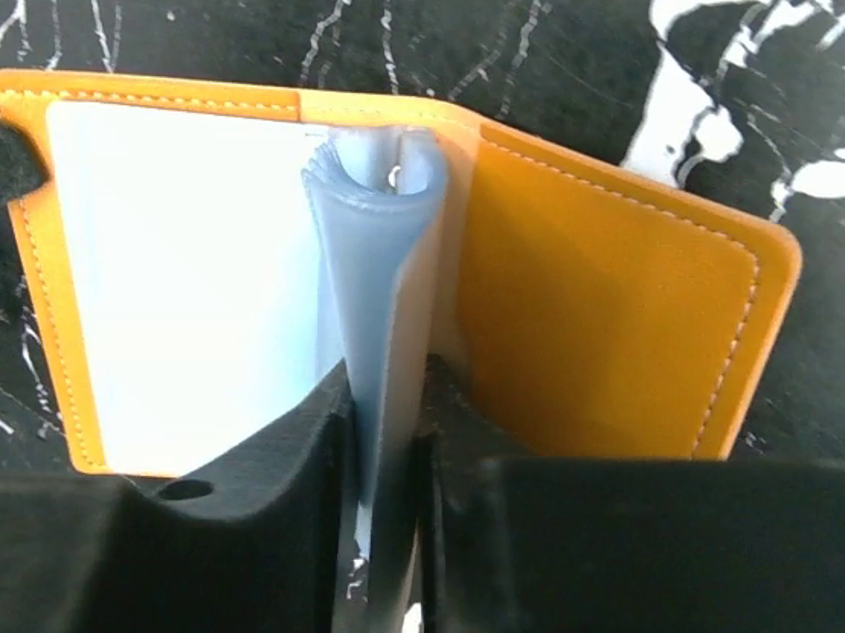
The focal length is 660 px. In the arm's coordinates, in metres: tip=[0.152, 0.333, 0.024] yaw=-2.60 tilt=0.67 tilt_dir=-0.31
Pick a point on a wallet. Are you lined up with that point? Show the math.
Wallet: pixel (238, 253)
Spot straight below the gripper: (409, 350)
Offset right in the picture: about -0.023 m
Offset up in the picture: about 0.029 m
Picture right, in the arm's axes = (cos(yaw), sin(yaw)) = (cos(-2.60), sin(-2.60)) = (-0.857, -0.516)
Picture up, in the arm's axes = (-sin(yaw), cos(yaw)) = (0.516, -0.857)
Move = offset right * picture right + offset up * picture up = -0.023 * (-0.857, -0.516) + 0.029 * (0.516, -0.857) = (0.035, -0.013) m
New position = tip + move = (0.152, 0.333) + (0.035, -0.013) = (0.187, 0.320) m
Distance to move = sqrt(0.035^2 + (-0.013)^2) = 0.037 m
Lined up (within 0.02 m)? 0.037 >= 0.02, so no
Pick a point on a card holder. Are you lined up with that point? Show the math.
Card holder: pixel (548, 324)
Spot straight below the gripper: (409, 350)
Offset right in the picture: about 0.037 m
Offset up in the picture: about 0.020 m
Picture right, in the arm's axes = (cos(yaw), sin(yaw)) = (cos(-2.60), sin(-2.60)) = (-0.857, -0.516)
Picture up, in the arm's axes = (-sin(yaw), cos(yaw)) = (0.516, -0.857)
Move = offset right * picture right + offset up * picture up = 0.037 * (-0.857, -0.516) + 0.020 * (0.516, -0.857) = (-0.021, -0.036) m
New position = tip + move = (0.152, 0.333) + (-0.021, -0.036) = (0.131, 0.297) m
Distance to move = sqrt((-0.021)^2 + (-0.036)^2) = 0.042 m
Lined up (within 0.02 m)? 0.042 >= 0.02, so no
